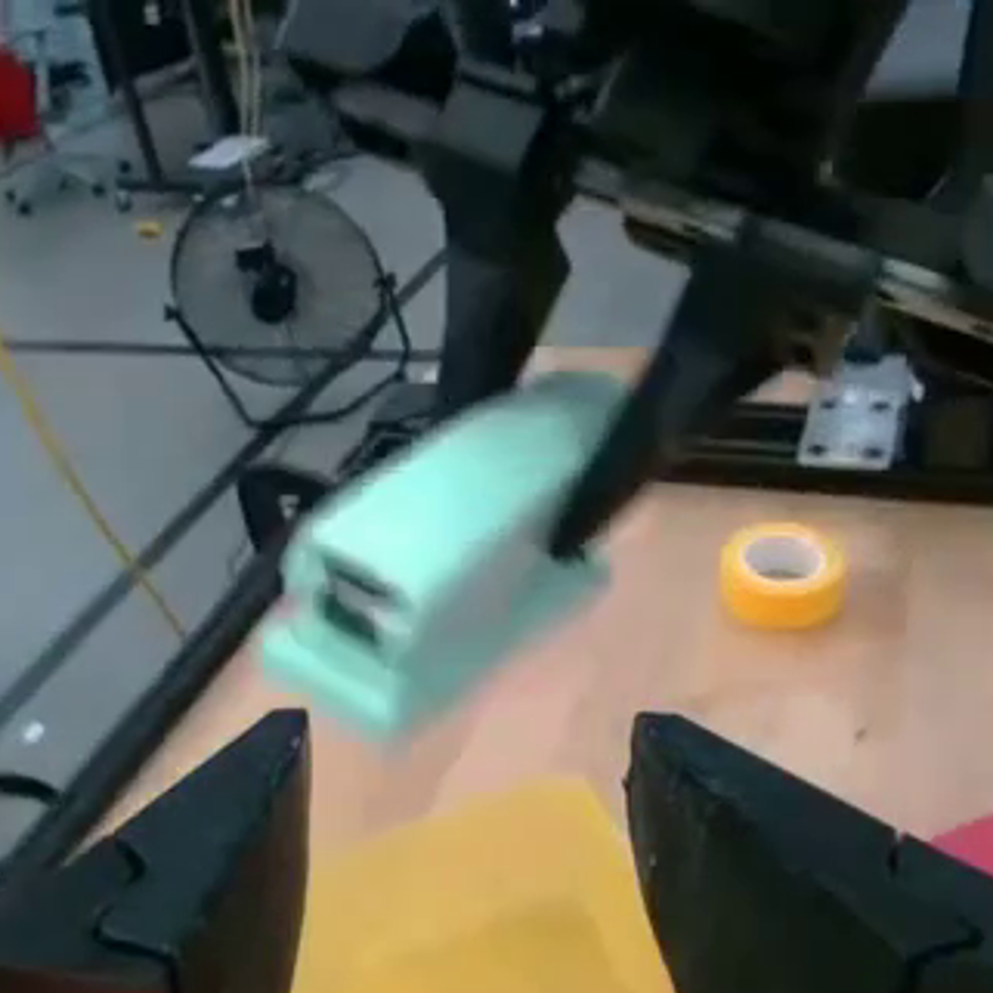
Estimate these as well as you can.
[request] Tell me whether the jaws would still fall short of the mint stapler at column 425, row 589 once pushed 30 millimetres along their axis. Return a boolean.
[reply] True
